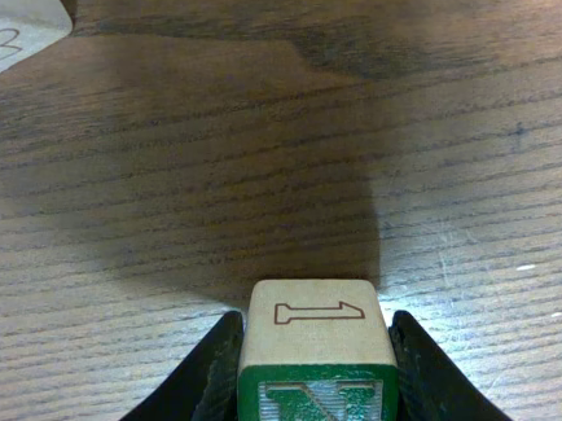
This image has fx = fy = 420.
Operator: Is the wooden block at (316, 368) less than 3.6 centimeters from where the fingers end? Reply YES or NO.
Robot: YES
